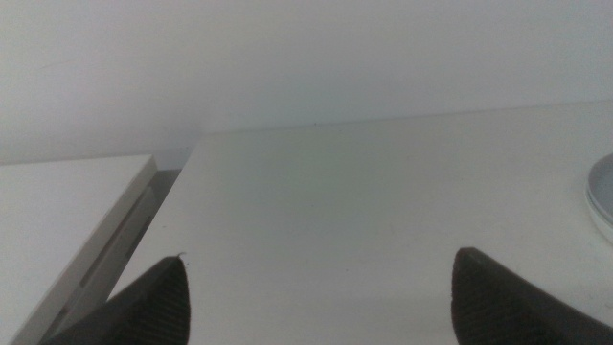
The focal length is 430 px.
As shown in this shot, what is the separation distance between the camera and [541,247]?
37.1cm

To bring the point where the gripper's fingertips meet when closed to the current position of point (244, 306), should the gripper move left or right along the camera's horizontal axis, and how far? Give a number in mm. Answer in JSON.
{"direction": "left", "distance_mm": 53}

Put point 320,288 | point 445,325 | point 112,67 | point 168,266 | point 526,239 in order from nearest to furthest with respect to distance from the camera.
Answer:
point 168,266
point 445,325
point 320,288
point 526,239
point 112,67

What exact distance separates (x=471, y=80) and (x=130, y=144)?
1.689ft

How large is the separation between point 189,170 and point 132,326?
0.498 m

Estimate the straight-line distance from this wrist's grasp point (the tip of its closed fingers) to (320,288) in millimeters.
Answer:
244

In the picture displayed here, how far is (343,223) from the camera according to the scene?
429mm

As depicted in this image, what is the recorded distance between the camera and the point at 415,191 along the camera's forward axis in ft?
1.537

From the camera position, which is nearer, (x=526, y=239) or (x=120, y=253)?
(x=526, y=239)

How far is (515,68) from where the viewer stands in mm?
601

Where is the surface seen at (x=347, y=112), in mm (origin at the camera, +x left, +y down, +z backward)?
(-61, -89, -639)

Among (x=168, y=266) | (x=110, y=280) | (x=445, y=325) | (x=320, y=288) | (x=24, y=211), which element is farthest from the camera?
(x=24, y=211)

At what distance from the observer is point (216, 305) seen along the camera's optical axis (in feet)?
1.149

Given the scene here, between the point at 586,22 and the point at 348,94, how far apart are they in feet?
1.056

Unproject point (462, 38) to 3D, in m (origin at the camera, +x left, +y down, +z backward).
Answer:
(-0.208, -0.179, -0.581)

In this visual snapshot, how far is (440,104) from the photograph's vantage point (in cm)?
63.1

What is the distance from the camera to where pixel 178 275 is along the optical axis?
110 millimetres

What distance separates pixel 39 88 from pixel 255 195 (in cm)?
38.2

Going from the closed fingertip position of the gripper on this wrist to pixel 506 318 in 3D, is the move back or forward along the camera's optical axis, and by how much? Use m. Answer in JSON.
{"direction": "back", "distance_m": 0.029}

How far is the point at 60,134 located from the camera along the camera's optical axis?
0.668 metres

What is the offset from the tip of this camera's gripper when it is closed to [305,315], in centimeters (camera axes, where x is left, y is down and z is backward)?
(0.5, 7.8, -21.3)

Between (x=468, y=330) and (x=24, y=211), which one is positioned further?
(x=24, y=211)

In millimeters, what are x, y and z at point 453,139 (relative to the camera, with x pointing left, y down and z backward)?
(-191, -43, -565)

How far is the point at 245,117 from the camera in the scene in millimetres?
647

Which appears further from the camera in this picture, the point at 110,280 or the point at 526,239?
the point at 110,280

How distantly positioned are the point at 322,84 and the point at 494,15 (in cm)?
24.0

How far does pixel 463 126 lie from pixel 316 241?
303 mm
